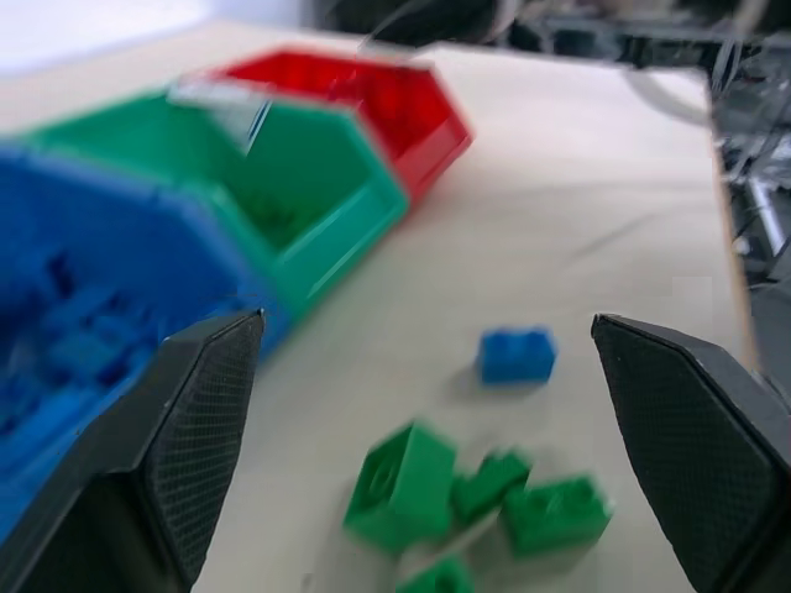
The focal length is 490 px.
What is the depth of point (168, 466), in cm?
6.0
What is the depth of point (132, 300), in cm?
24.2
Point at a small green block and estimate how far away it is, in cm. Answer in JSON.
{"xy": [399, 507], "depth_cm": 14.6}
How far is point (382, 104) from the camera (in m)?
0.379
